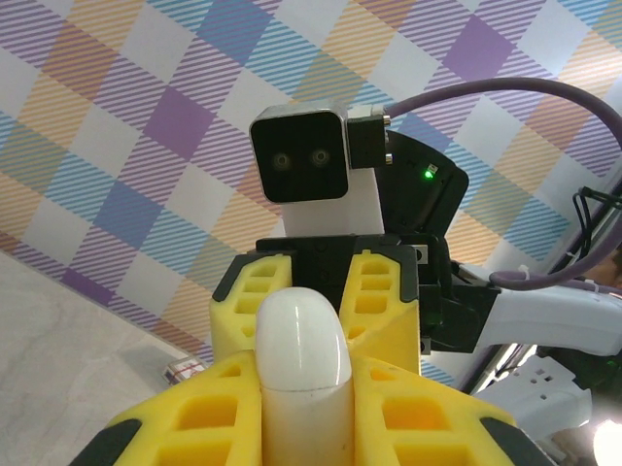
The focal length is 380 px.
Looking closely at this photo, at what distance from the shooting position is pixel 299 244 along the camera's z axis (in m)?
0.18

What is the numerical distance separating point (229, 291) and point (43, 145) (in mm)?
635

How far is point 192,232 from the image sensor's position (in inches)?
25.53

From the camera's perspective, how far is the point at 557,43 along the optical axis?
2.011 feet

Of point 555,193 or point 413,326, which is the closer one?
point 413,326

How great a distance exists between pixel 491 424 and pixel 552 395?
0.39 m

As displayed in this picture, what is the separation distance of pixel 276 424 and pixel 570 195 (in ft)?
2.51

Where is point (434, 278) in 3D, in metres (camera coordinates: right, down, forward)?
(0.063, 0.021, 0.184)

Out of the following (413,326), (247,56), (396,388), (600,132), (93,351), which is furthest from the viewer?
(600,132)

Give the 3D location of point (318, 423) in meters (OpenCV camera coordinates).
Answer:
(0.002, 0.035, 0.070)

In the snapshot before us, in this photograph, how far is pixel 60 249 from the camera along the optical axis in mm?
642

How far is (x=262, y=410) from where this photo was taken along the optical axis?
0.07m

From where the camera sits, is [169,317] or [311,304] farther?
[169,317]

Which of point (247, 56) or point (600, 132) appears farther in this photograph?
point (600, 132)

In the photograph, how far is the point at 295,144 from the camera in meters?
0.17

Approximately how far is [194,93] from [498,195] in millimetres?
537

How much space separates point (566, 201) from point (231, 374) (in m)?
0.76

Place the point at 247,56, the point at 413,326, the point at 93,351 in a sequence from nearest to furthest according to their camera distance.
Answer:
the point at 413,326
the point at 93,351
the point at 247,56

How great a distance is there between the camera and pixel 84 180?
0.62 metres

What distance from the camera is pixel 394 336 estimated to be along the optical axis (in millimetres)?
116

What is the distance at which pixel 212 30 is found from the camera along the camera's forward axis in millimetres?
593

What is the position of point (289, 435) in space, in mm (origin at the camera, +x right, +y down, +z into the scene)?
(-3, 37, 70)

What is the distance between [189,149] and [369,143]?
515mm
